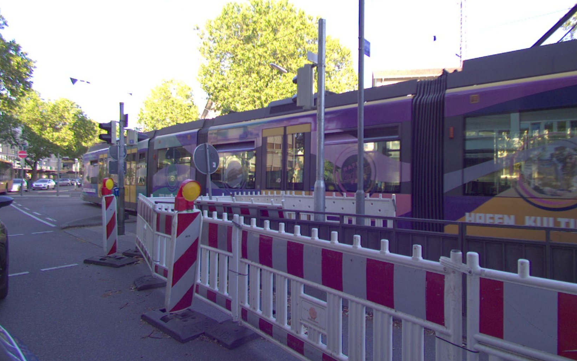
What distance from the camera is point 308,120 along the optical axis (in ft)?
25.1

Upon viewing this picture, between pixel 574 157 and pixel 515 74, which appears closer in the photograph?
pixel 574 157

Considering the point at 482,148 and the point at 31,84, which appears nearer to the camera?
the point at 482,148

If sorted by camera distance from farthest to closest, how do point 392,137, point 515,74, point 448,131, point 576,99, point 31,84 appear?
point 31,84 > point 448,131 > point 392,137 > point 515,74 > point 576,99

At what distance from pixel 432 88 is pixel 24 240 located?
9.75m

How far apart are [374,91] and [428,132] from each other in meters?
1.47

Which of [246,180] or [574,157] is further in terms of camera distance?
[246,180]

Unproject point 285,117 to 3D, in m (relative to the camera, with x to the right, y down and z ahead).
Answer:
(-0.07, -1.41, 8.15)

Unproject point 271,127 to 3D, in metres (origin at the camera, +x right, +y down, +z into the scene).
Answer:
(-0.41, -1.23, 8.42)

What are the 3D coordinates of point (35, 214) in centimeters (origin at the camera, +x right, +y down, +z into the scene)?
(-1062, 137, 1522)

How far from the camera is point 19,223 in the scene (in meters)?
11.9

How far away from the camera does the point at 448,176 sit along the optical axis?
569cm

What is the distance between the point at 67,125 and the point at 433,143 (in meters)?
75.9

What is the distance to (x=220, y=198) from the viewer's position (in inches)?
322

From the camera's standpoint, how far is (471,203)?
5.46m

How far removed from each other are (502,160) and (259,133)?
17.4 ft

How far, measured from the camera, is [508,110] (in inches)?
203

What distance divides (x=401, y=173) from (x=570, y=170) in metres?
2.38

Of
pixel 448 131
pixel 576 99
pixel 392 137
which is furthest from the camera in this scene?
pixel 448 131

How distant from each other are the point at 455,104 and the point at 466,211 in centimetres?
168

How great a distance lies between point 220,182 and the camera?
31.7ft

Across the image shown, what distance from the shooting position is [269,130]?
8.45 meters

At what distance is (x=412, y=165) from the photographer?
6120mm
